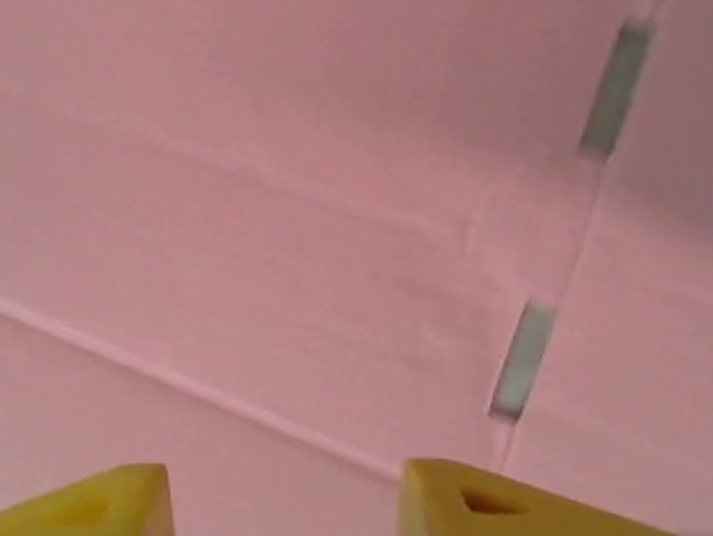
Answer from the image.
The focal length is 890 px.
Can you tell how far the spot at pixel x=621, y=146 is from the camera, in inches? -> About 5.5 in.
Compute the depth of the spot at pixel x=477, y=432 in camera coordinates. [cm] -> About 15.4 cm.
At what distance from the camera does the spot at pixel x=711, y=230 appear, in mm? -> About 138 mm.
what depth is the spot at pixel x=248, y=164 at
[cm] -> About 15.4 cm.
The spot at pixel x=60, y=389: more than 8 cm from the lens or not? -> Yes.
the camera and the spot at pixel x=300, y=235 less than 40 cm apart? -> Yes.
